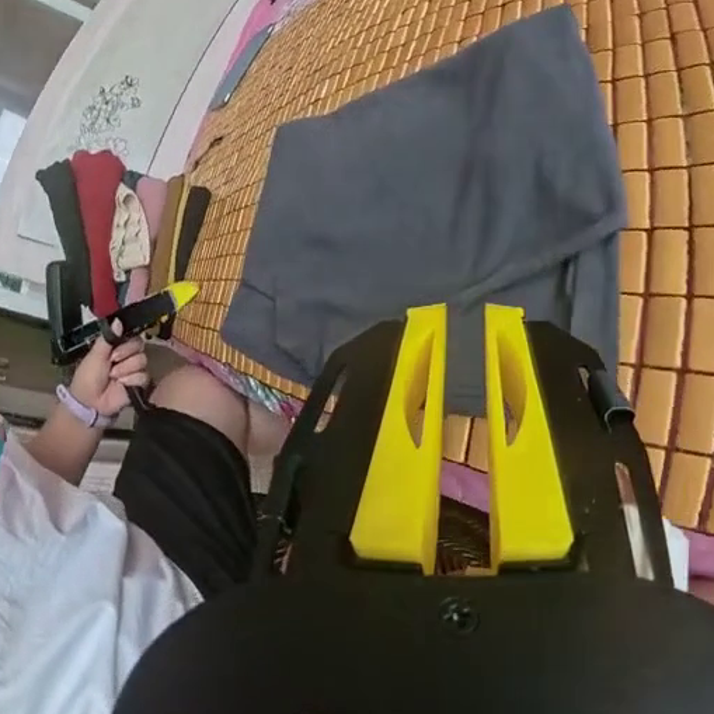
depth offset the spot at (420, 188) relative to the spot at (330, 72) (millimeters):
-157
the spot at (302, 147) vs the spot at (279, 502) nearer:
spot at (279, 502)
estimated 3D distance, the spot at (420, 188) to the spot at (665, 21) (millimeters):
196
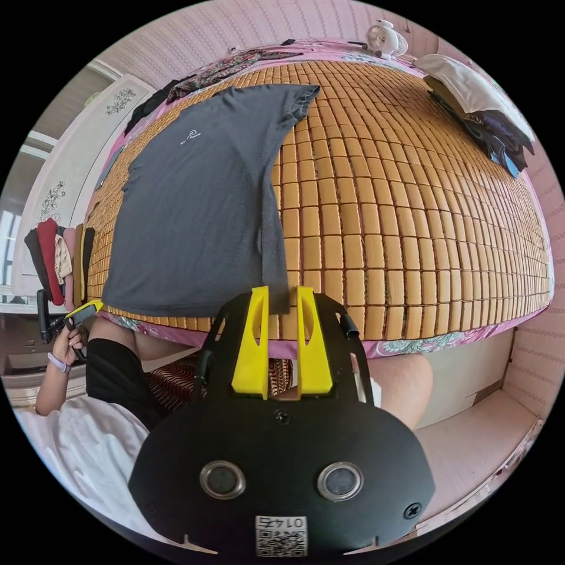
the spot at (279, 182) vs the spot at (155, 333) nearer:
spot at (279, 182)
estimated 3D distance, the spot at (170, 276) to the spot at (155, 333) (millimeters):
125
